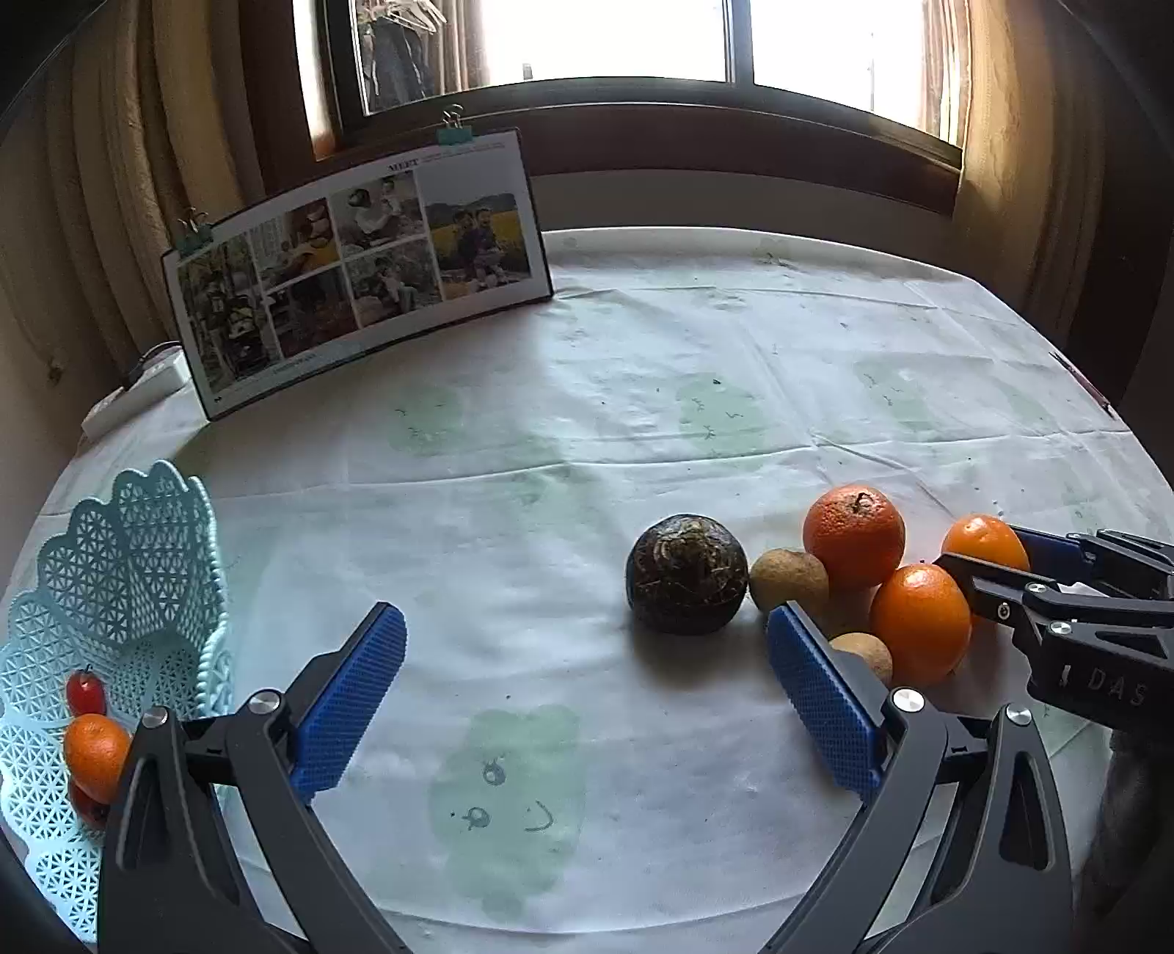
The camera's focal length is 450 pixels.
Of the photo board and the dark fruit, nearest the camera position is the dark fruit.
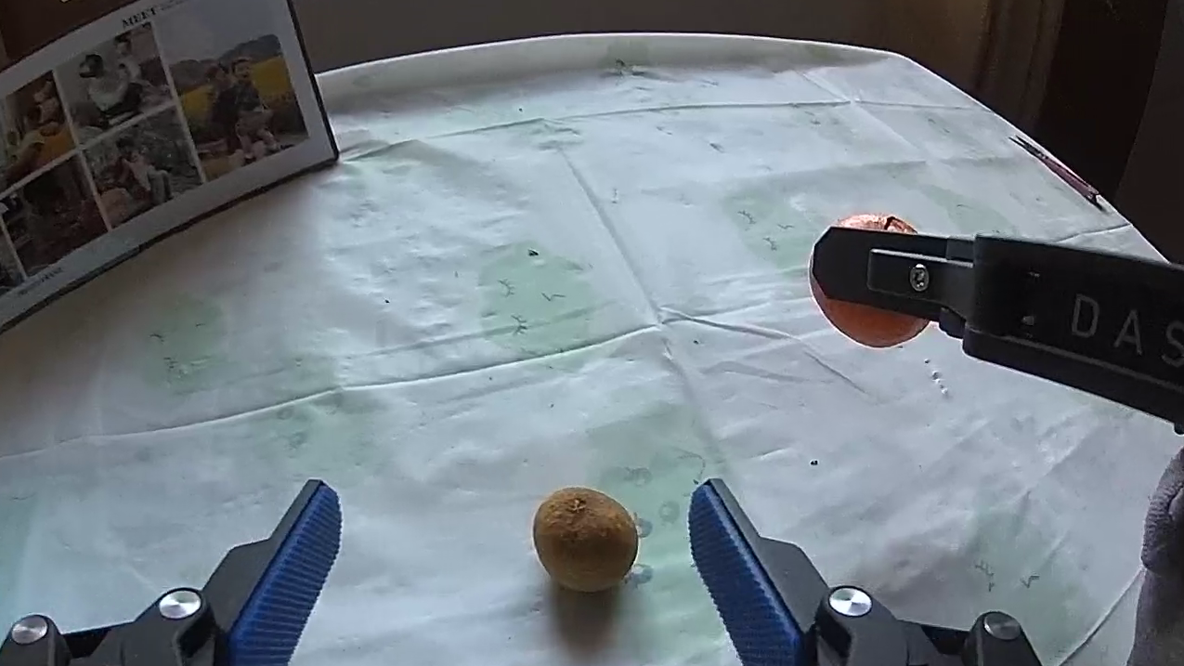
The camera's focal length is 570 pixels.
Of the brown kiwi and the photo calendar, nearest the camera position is the brown kiwi.
